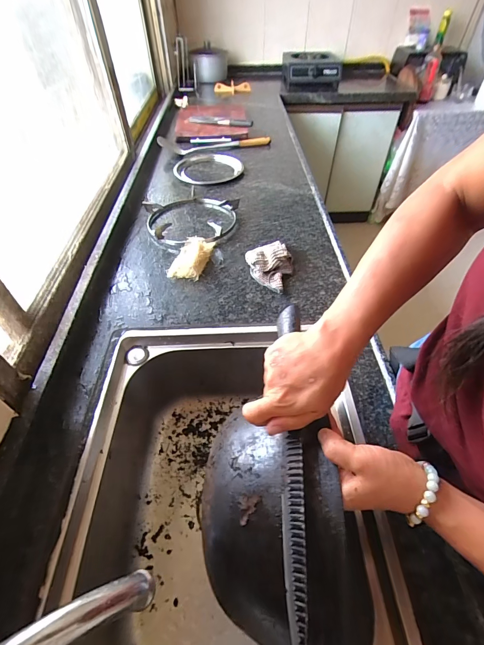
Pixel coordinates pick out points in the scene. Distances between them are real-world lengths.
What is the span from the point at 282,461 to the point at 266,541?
70 millimetres

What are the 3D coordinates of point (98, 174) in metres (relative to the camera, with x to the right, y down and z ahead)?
(-0.452, -0.466, 1.010)

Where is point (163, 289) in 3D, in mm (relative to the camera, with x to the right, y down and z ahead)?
(-161, -68, 662)

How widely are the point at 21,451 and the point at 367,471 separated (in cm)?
41.1

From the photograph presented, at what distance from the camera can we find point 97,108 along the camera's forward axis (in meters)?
0.874

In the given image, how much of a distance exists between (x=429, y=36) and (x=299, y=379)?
8.238 feet

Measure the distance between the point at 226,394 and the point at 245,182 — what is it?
654mm

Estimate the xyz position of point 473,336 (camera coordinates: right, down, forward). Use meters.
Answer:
(0.168, 0.010, 0.232)

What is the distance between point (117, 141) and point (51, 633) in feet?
3.697

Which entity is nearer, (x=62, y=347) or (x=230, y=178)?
(x=62, y=347)

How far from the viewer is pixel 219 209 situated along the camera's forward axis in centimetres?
87.5

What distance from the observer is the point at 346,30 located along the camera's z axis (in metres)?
1.695

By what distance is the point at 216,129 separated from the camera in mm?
1260

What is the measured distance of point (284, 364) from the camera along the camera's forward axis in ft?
1.036

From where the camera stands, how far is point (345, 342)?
0.312m

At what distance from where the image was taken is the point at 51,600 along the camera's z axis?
0.336m

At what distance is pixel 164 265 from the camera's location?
0.716m

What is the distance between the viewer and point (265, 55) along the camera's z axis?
222.4 centimetres

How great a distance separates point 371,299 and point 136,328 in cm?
42.3

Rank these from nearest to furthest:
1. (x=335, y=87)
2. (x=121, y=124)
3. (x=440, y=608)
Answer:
(x=440, y=608), (x=121, y=124), (x=335, y=87)

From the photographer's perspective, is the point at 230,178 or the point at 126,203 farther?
the point at 230,178

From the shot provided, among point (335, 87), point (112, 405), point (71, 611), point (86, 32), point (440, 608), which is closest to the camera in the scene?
point (71, 611)

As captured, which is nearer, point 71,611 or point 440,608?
point 71,611
